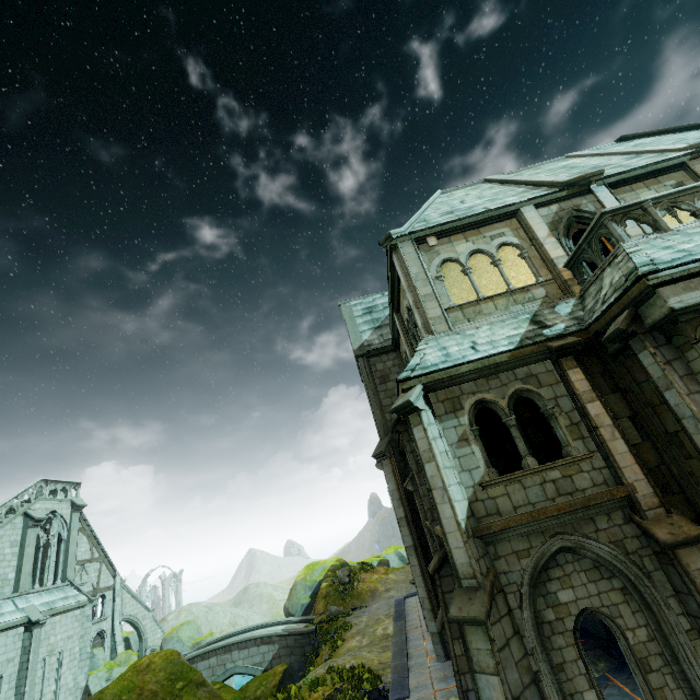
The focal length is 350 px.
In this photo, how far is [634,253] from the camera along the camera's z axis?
789cm

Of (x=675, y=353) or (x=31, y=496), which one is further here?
(x=31, y=496)

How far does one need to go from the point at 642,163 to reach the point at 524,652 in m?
15.5

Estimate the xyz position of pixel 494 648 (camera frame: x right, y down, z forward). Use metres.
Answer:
(2.55, 5.25, 6.17)

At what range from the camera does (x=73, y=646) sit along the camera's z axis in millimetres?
21750

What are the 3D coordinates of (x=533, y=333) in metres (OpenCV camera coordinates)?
(4.83, -0.45, 9.23)

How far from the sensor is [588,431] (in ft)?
26.3

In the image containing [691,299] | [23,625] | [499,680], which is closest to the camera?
[499,680]

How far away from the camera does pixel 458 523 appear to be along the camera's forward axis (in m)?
7.29

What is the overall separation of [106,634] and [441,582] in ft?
111

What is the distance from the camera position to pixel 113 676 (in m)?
23.0

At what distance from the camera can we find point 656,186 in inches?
473

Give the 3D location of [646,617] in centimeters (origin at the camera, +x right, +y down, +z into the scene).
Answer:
(577, 519, 680)

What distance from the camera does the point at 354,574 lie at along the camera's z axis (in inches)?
1252

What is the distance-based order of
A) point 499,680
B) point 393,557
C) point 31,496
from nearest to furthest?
point 499,680, point 31,496, point 393,557

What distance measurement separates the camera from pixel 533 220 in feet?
38.9

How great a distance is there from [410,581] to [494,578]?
27.6 meters

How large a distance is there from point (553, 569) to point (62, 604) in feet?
93.5

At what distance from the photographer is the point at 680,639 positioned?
646 centimetres

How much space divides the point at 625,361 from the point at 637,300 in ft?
5.81

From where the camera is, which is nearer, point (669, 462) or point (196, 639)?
point (669, 462)

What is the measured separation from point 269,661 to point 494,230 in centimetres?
3031

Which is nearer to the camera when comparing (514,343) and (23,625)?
(514,343)
